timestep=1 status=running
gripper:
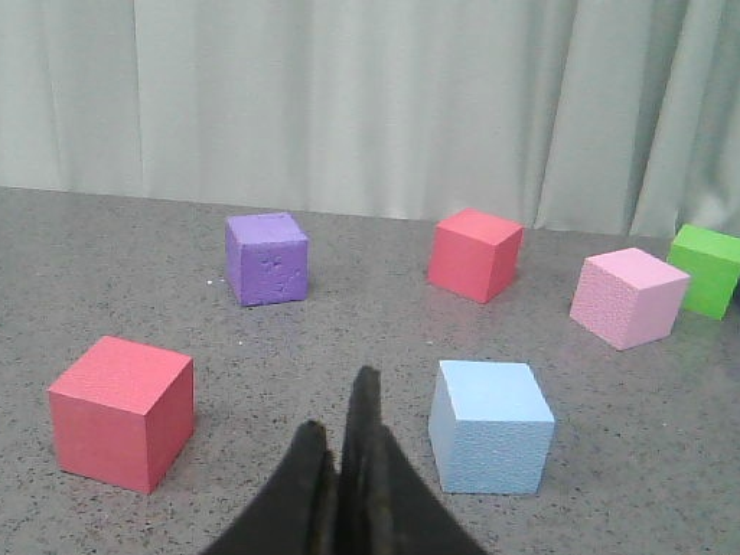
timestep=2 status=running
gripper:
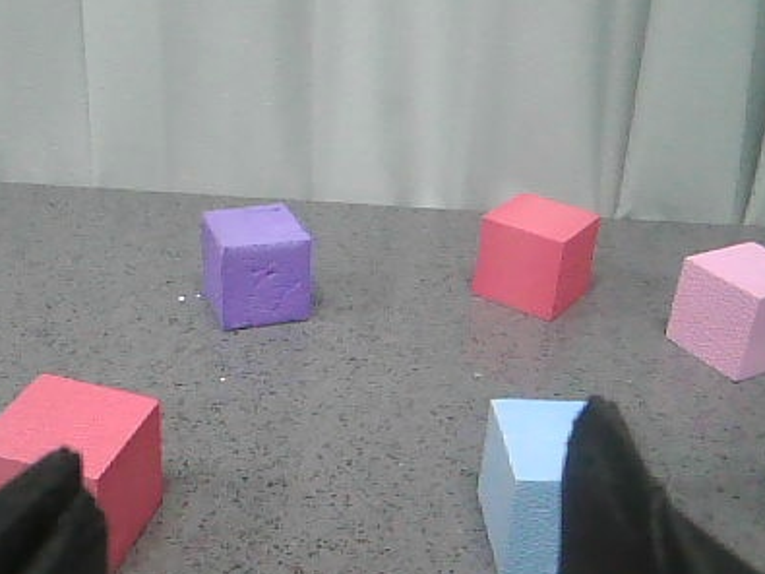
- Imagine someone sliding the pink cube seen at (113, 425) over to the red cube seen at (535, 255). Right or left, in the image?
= right
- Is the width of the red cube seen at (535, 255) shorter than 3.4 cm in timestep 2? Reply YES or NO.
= NO
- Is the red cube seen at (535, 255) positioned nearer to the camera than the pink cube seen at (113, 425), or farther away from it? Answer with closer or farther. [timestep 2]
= farther
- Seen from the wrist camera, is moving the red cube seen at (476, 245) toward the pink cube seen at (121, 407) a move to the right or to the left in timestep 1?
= left
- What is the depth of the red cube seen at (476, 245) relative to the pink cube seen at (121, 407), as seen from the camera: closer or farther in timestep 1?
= farther
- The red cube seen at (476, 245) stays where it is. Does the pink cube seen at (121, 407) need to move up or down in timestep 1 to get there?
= up
